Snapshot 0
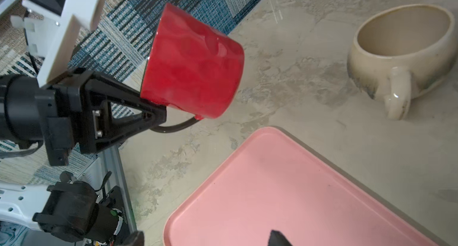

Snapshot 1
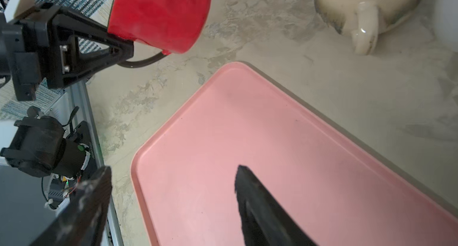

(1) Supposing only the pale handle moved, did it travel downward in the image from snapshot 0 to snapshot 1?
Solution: no
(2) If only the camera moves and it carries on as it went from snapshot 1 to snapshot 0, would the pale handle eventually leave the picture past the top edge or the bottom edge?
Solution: the bottom edge
